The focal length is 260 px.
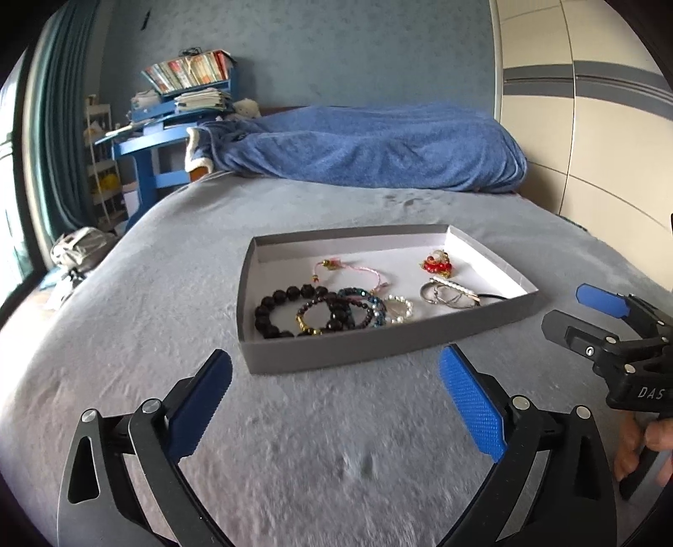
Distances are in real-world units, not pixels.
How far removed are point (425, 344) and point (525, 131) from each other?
192.3cm

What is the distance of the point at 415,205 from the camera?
593 mm

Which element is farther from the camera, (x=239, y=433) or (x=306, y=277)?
(x=306, y=277)

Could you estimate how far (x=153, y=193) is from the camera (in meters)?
1.446

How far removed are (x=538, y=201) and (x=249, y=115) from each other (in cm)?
190.0

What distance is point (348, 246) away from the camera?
0.345 metres

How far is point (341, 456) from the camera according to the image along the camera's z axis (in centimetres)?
12.7

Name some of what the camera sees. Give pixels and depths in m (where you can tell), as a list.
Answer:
- shallow grey tray [337,354]: 0.179 m
- pink cord bracelet [358,269]
- wardrobe [589,126]
- grey bed cover [295,442]: 0.134 m
- blue blanket [370,147]: 0.852 m
- pearl bracelet [400,309]

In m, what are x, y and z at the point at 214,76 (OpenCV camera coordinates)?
(-0.732, -1.211, 1.073)

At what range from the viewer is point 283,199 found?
608 mm

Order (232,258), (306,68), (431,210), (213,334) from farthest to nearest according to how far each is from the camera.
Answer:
(306,68) → (431,210) → (232,258) → (213,334)

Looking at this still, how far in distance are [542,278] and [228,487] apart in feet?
1.469

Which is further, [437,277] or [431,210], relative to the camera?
[431,210]

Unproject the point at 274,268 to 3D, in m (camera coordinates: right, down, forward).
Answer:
(-0.076, -0.012, 0.313)

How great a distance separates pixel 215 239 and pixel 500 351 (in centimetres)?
42.0

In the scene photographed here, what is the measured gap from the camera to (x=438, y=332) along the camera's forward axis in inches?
7.58

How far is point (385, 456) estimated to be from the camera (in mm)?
125

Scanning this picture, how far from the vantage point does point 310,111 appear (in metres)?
1.021
